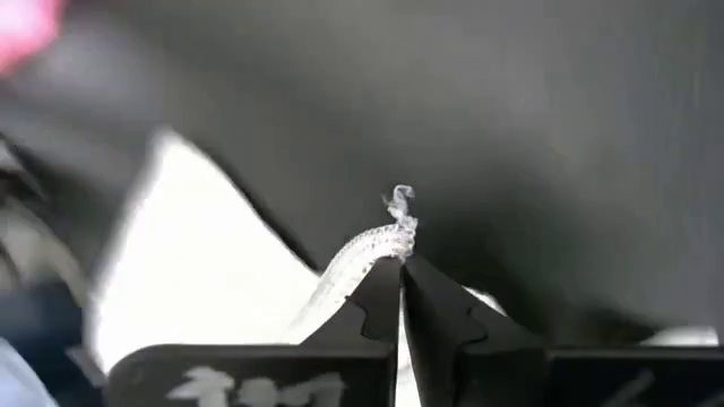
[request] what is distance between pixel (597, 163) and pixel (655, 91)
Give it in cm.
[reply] 3.5
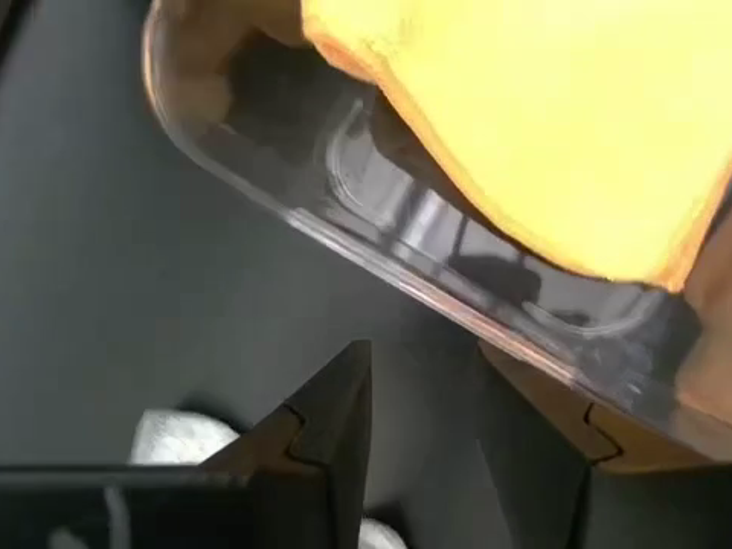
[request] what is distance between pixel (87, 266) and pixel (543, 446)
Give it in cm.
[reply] 23.4
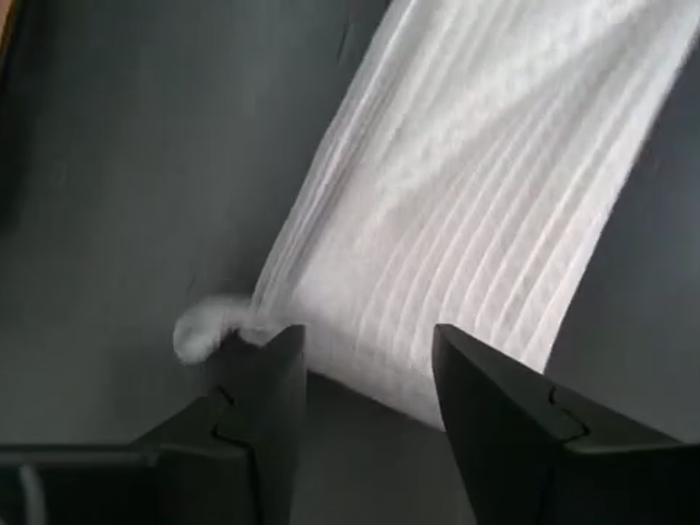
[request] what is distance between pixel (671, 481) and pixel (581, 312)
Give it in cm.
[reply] 15.2
